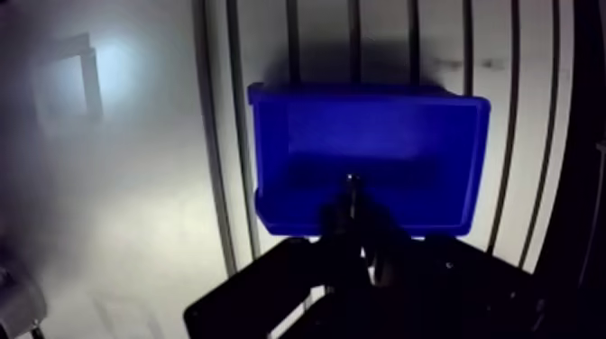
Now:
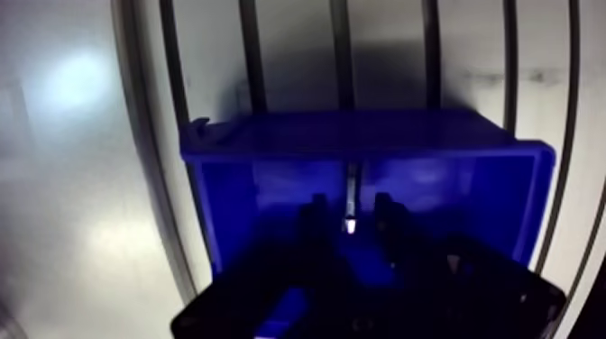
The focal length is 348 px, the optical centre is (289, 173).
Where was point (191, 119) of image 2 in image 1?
[246, 84]
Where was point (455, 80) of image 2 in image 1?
[429, 65]
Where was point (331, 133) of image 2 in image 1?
[351, 89]
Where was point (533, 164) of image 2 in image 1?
[476, 113]
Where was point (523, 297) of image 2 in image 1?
on the gripper
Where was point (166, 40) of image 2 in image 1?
[228, 28]
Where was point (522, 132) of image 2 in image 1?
hidden
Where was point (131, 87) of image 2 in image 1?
[199, 59]
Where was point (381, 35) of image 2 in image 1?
[380, 34]
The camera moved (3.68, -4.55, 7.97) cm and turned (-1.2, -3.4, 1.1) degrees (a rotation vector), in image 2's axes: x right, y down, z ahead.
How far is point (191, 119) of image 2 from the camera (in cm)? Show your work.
In image 1: (246, 84)
Lens distortion: small
Without the rotation = (246, 84) rotated by (1.2, 3.4, -1.1) degrees = (265, 77)
Parallax in x = 265 − 191 = 74 px
Pixels from centre = 265 − 289 = -24 px
Depth = (focal length × move right − pixels from centre × move ahead) / parallax = (348 × 3.68 − (-24) × 7.97) / 74 = (1280.64 − (-191.28)) / 74 = 1471.92 / 74 = 19.9 cm
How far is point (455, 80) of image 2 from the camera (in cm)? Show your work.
In image 1: (429, 65)
Lens distortion: too large to triangulate
Depth ≈ 17.3 cm
